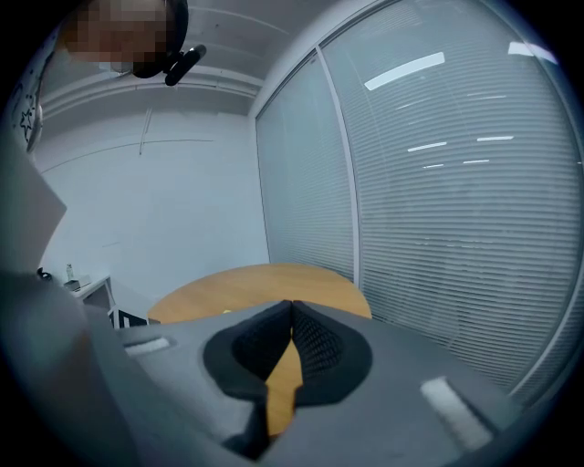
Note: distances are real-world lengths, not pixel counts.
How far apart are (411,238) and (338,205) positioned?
0.412 m

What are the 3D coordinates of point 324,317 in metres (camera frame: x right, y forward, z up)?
(0.018, 0.071, -0.050)

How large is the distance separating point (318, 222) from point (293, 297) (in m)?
0.525

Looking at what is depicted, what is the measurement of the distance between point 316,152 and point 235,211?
3.694 ft

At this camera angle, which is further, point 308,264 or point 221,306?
point 308,264

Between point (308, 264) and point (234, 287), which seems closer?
point (234, 287)

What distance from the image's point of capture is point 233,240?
1.516 meters

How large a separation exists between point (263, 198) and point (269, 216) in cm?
23.9

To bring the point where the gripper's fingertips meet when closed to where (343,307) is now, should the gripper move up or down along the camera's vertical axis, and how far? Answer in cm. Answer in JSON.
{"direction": "down", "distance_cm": 22.3}

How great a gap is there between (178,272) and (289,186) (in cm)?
146.1

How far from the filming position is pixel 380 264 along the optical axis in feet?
1.994

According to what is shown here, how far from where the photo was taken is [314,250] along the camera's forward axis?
3.211ft

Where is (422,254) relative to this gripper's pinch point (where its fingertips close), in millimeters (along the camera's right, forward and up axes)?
(543, 344, -41)

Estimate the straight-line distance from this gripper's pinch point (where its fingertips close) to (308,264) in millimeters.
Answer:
974

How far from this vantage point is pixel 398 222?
522 millimetres

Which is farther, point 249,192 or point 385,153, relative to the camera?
point 249,192

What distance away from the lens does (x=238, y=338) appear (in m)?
0.051

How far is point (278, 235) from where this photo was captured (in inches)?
53.34

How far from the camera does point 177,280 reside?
1.189m

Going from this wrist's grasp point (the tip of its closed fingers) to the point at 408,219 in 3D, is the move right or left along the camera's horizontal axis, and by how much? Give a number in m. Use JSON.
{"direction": "right", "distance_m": 0.492}

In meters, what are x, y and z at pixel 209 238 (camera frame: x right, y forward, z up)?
(-0.933, 1.381, -0.077)

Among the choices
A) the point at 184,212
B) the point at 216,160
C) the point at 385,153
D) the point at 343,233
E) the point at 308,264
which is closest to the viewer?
the point at 385,153

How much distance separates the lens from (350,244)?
0.737 meters

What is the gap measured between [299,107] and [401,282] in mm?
1341

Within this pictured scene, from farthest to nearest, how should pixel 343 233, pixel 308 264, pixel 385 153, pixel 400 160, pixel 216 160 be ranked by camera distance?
pixel 216 160, pixel 308 264, pixel 343 233, pixel 385 153, pixel 400 160

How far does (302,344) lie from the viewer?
7.4cm

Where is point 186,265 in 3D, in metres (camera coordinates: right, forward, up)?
(-1.159, 1.246, -0.371)
